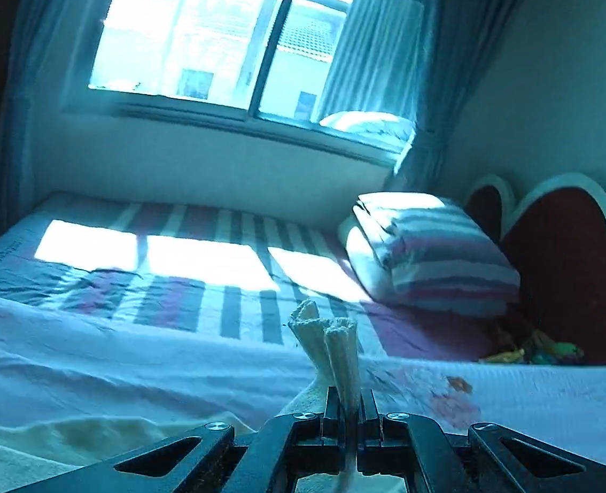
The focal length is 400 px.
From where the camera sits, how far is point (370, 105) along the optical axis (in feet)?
5.711

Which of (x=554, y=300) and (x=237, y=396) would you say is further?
(x=554, y=300)

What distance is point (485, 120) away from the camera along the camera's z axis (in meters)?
1.700

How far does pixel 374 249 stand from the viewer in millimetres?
1325

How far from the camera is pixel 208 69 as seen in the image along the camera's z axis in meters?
1.605

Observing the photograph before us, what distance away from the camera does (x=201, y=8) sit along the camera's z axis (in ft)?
4.873

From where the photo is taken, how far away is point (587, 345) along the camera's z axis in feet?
3.333

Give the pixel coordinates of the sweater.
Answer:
(331, 355)

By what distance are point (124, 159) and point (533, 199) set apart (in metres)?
1.681

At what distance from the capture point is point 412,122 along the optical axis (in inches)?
67.40

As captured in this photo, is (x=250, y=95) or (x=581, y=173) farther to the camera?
(x=250, y=95)

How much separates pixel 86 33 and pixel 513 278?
77.12 inches

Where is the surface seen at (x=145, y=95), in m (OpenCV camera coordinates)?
(-0.676, -0.656, 1.518)

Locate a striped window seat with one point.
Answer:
(179,259)

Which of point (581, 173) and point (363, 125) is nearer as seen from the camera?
point (581, 173)

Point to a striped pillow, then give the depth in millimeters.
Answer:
(430,259), 1179 millimeters

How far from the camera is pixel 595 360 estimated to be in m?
0.968

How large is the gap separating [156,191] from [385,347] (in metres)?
1.188

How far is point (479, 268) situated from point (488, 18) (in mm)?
1255

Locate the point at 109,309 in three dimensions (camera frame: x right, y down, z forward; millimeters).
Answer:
(-450, 130, 832)
